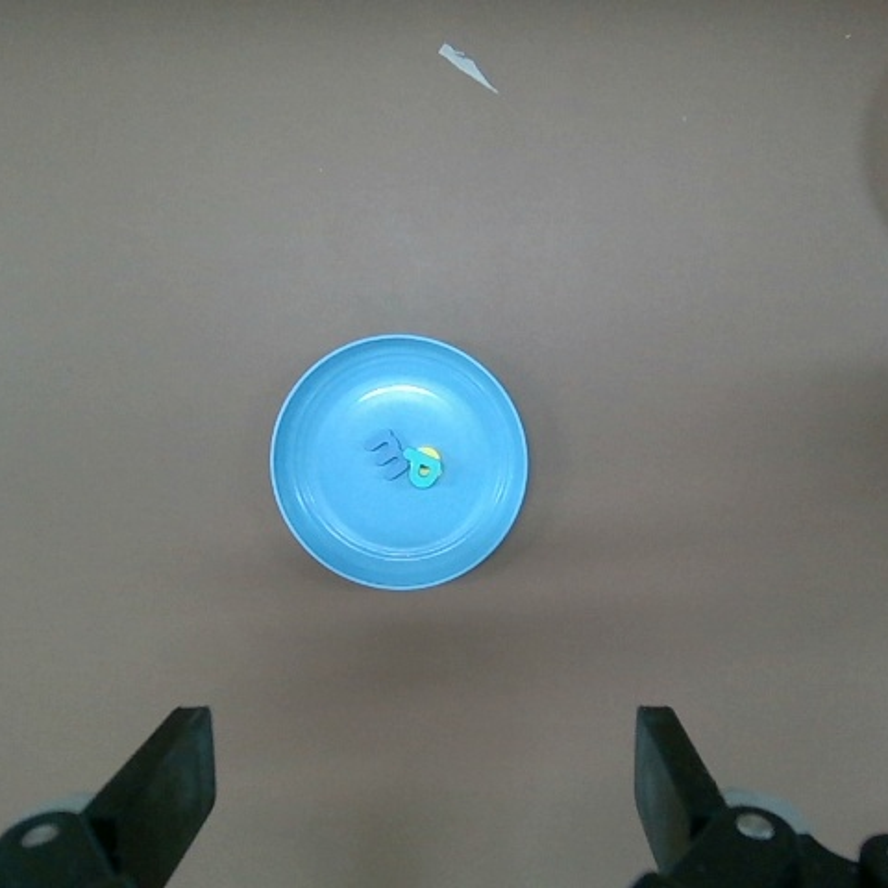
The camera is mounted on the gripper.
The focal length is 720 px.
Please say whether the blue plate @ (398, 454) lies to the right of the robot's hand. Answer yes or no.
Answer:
No.
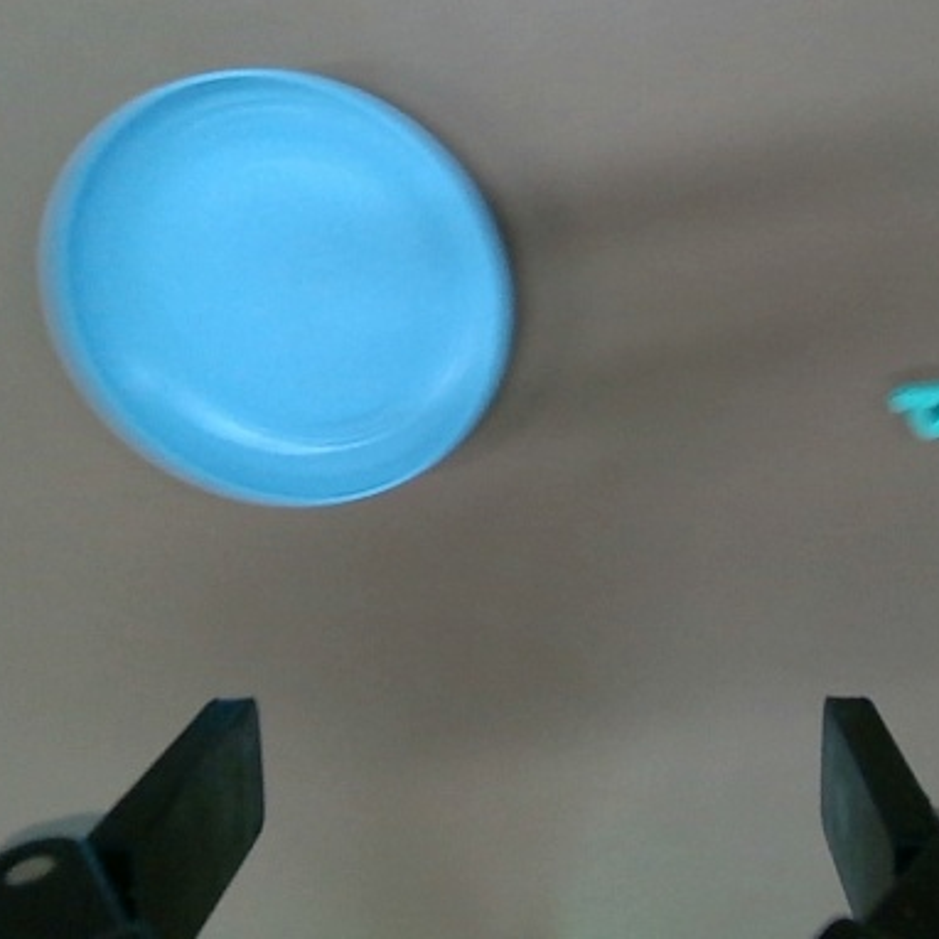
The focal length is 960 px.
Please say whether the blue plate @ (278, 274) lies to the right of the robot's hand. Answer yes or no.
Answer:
No.
